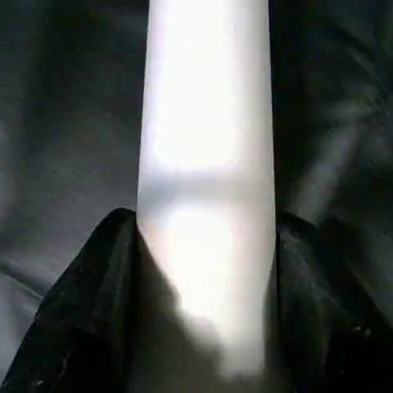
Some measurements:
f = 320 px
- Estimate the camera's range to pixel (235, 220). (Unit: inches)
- Maybe 3.2 inches.
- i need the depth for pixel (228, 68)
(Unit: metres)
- 0.093 metres from the camera.
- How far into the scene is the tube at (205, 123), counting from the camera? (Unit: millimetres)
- 88 millimetres or so.
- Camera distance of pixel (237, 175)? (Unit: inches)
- Close to 3.4 inches.
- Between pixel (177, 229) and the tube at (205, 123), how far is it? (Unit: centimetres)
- Roughly 3.0 centimetres.
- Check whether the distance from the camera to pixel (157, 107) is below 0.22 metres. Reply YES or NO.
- YES
